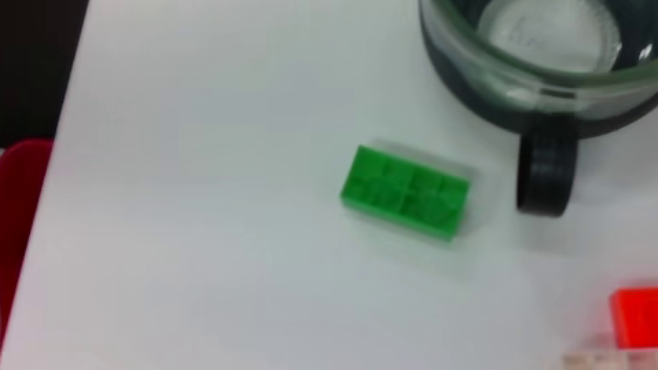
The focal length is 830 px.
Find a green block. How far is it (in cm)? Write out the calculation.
Position in the image: (408, 191)
Endpoints: (349, 174), (462, 212)
Apparent size = √((462 − 349)² + (212 − 174)²) = 119 px
Real size ≈ 3.2 cm
Distance from the camera = focal length × real size ÷ apparent size = 830 × 3.2 ÷ 119 = 22.3 cm
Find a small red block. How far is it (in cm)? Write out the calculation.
Position in the image: (649, 315)
Endpoints: (647, 287), (652, 349)
Apparent size = √((652 − 647)² + (349 − 287)²) = 62 px
Real size ≈ 1.5 cm
Distance from the camera = focal length × real size ÷ apparent size = 830 × 1.5 ÷ 62 = 20.1 cm
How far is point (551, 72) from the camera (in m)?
0.194
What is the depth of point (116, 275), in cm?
23.1
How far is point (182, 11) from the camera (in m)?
0.257
